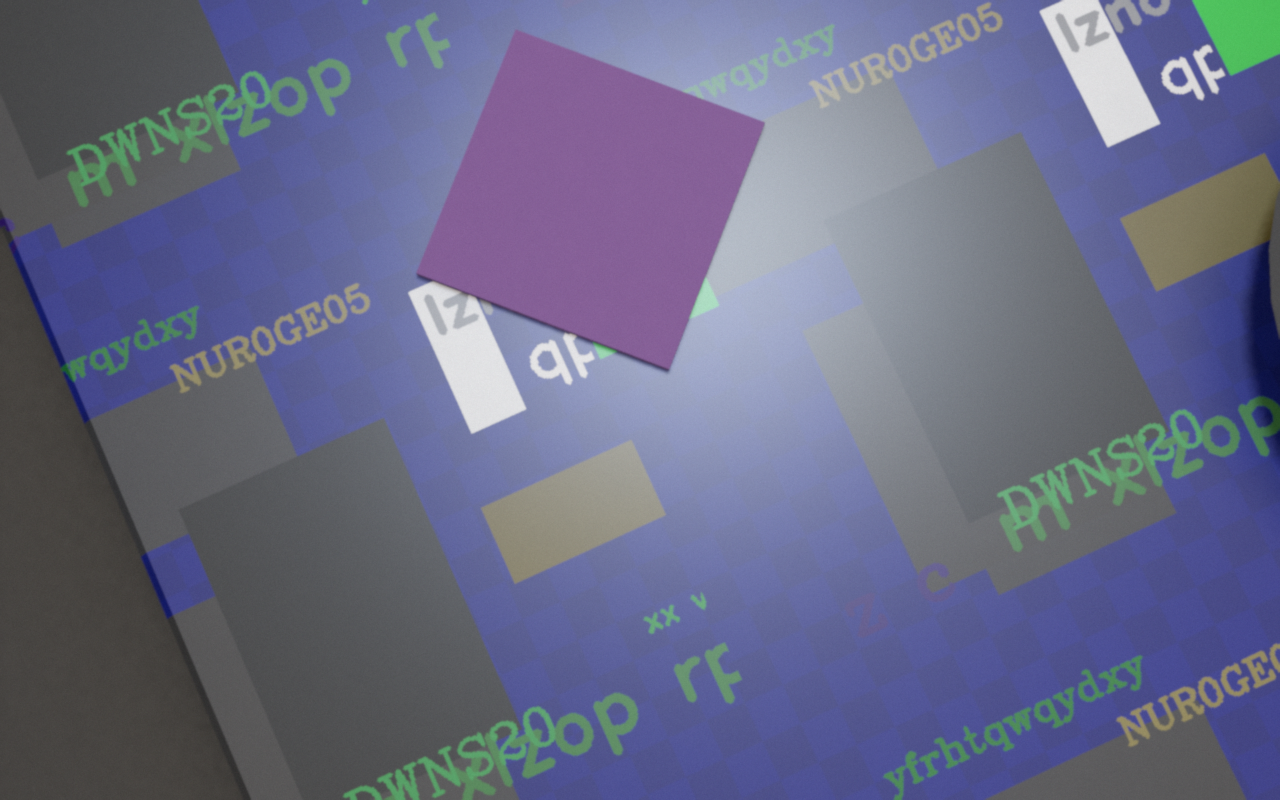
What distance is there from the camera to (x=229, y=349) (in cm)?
53.1

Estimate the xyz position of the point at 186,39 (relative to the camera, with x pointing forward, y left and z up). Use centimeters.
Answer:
(54.2, 11.0, 8.7)

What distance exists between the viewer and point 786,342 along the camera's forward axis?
1.742 feet

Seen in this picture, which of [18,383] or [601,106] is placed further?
[18,383]

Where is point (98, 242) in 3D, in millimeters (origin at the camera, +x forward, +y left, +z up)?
(535, 130, 38)

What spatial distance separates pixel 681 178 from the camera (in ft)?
1.753

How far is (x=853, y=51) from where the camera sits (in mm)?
542

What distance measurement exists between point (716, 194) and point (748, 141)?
0.015 metres

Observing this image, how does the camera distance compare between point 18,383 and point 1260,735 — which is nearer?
point 1260,735

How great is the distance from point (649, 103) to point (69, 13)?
0.469ft

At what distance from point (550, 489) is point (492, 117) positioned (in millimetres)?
91

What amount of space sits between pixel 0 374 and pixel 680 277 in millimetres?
704

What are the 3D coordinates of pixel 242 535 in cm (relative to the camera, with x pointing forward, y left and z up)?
(52.4, 9.3, -3.2)

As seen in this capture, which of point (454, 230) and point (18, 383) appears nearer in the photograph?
point (454, 230)

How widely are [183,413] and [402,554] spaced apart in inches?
2.44

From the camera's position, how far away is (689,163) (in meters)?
0.535

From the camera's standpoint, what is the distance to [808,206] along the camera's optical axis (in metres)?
0.536

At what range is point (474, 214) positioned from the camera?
1.749ft

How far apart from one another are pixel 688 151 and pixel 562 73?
3.6 centimetres

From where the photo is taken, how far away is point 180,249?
53.4 cm

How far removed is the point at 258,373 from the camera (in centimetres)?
53.0
